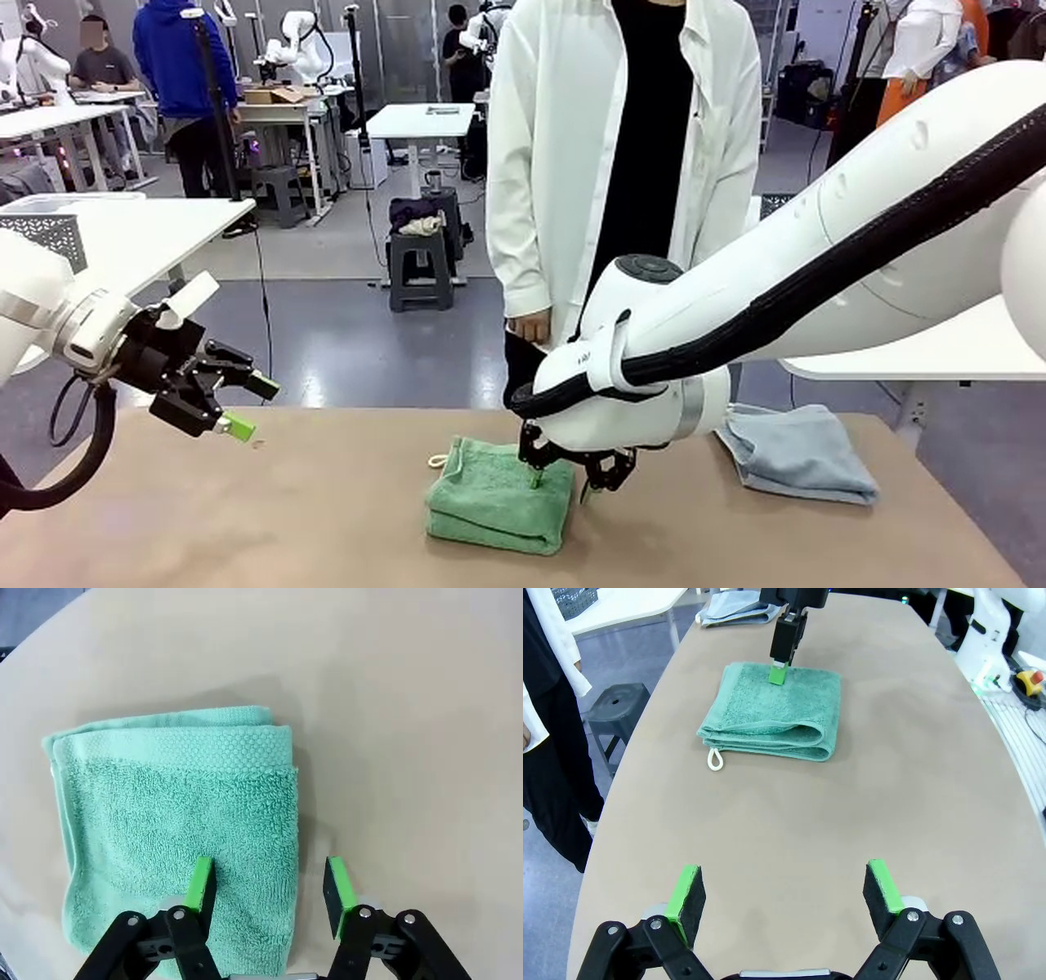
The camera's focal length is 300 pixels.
Say the depth of the spot at (616, 707). Report lengths in millimeters. Digits only. 1146
Would you say the towel at (771, 710) or the spot at (876, 681) is farther from the camera? spot at (876, 681)
How far does the spot at (726, 941) lie from the point of view of this shot in millimeters? Digits only. 247
460 millimetres: is the spot at (713, 855) farther than that from the camera? (Y/N) N
distance from the spot at (876, 681) to the towel at (771, 710) in millimeters? Digits only. 211
The spot at (679, 699) vs the spot at (873, 842), which is nearer the lens? spot at (873, 842)
